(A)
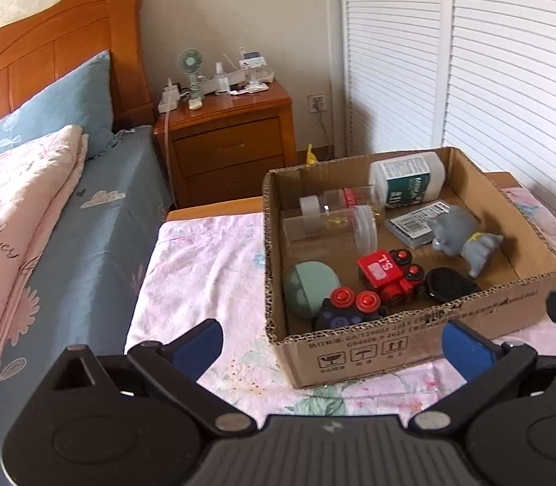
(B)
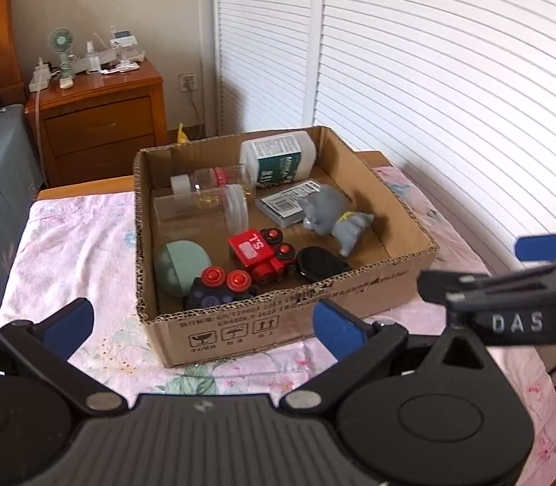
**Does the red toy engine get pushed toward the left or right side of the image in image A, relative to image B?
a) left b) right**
b

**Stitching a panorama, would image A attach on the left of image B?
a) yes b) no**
a

